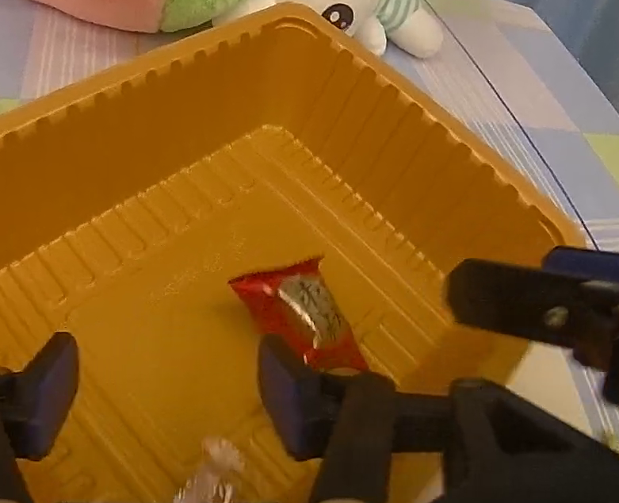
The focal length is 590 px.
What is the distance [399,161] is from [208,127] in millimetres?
105

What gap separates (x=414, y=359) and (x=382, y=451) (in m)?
0.21

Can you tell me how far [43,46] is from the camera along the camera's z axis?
0.36 metres

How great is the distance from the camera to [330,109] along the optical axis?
0.33 m

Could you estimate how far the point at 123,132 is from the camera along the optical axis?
0.862ft

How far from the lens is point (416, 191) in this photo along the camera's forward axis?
0.32m

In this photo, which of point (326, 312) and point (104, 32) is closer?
point (326, 312)

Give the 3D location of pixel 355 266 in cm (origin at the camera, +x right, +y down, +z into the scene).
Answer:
(2.4, 0.8, 30.8)

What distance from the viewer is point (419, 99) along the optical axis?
0.30 m

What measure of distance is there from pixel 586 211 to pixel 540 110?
0.373 feet

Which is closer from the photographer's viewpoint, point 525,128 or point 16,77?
point 16,77

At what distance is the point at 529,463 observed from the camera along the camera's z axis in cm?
7.4

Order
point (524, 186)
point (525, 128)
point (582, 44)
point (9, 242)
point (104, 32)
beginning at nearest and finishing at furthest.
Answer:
point (9, 242)
point (524, 186)
point (104, 32)
point (525, 128)
point (582, 44)

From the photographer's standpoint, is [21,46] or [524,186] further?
[21,46]

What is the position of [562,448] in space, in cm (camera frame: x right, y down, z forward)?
(4.0, 3.0, 8.2)

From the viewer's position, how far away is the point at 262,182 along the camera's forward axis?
32.3 cm

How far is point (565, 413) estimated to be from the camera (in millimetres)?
296

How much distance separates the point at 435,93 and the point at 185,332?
28.9cm

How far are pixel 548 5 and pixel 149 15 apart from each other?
2.220 ft

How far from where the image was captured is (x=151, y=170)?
0.29 meters

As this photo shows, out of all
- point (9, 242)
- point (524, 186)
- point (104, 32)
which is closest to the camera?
point (9, 242)

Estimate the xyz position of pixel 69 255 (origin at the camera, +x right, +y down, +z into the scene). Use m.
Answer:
(-0.112, 0.003, 0.262)

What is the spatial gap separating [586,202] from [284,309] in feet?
0.93
